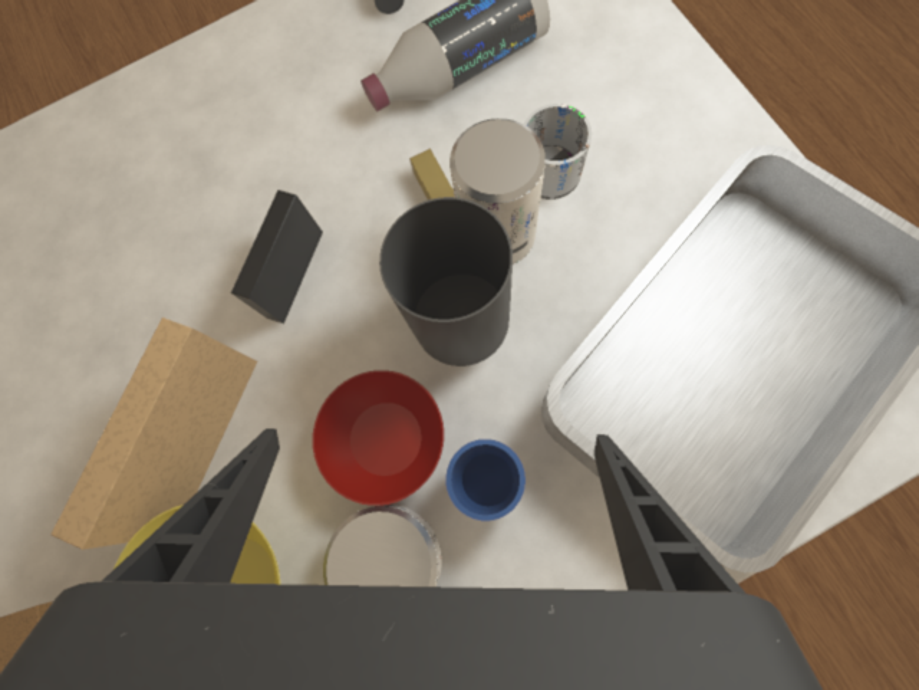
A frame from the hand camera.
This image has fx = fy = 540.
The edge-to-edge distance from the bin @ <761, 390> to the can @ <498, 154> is 9 cm.
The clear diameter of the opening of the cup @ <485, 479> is 5 cm.
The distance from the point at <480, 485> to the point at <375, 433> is 9 cm.
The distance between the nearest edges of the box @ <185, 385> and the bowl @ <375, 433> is 8 cm.
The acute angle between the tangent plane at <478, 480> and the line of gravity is 90°.
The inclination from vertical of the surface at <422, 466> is 37°.
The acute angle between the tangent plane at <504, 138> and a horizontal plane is 0°.
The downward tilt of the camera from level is 75°.
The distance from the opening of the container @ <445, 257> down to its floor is 13 cm.
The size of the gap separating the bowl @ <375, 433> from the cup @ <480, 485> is 1 cm.
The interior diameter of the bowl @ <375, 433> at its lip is 10 cm.
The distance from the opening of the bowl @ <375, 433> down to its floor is 3 cm.
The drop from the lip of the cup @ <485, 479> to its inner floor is 6 cm.
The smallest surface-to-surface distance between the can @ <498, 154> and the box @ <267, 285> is 13 cm.
